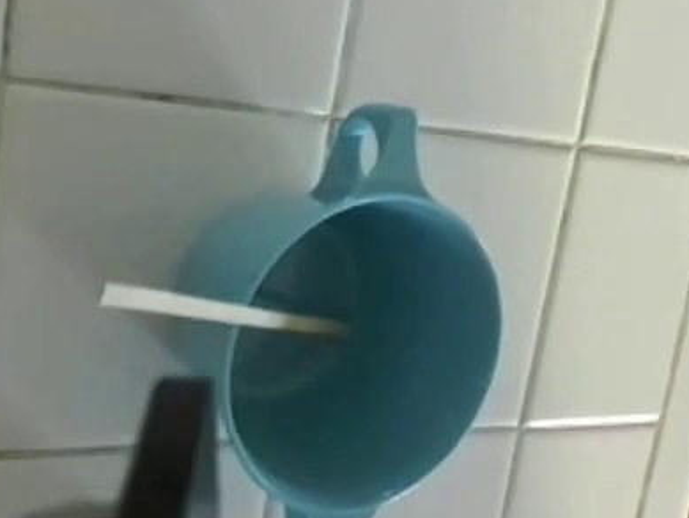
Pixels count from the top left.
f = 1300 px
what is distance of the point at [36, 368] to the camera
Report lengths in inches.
15.3 inches
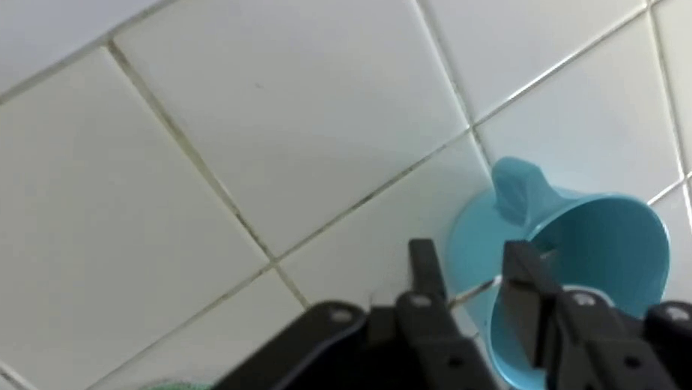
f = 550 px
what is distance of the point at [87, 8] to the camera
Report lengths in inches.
7.6 inches
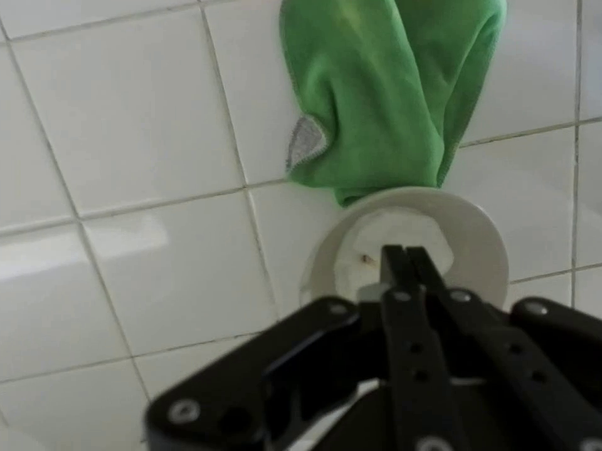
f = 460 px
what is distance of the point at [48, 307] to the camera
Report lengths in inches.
13.2 inches
